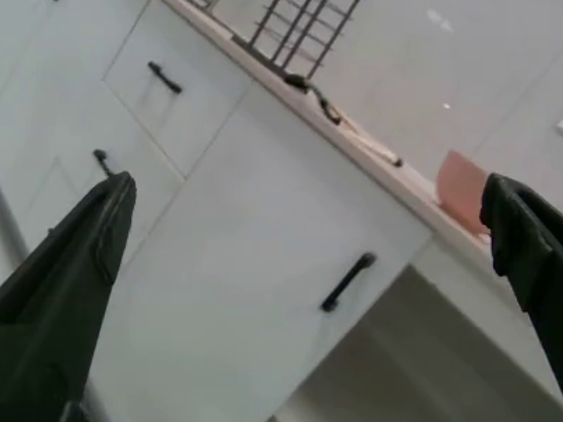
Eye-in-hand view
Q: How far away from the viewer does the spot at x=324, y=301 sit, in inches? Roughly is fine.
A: 25 in
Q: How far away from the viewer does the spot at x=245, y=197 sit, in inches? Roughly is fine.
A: 29 in
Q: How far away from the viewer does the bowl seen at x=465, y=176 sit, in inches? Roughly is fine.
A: 24 in
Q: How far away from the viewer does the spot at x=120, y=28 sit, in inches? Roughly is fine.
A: 40 in
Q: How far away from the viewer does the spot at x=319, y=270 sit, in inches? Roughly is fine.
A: 26 in
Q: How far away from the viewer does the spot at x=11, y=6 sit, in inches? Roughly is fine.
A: 55 in
